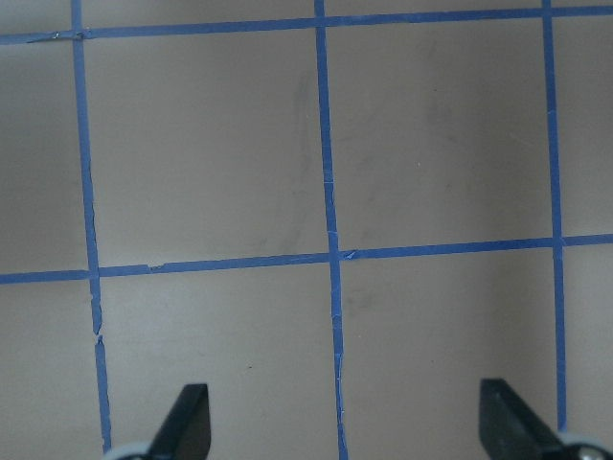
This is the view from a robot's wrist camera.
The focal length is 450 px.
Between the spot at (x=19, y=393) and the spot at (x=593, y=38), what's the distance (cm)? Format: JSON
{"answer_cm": 68.7}

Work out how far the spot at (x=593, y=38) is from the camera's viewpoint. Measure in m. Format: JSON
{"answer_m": 0.453}

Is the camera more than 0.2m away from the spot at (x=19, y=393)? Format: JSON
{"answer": true}

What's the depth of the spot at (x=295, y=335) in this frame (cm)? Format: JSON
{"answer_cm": 45.6}

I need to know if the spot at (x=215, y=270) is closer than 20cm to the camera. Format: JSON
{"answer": false}

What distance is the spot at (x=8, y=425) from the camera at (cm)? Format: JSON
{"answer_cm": 44.7}

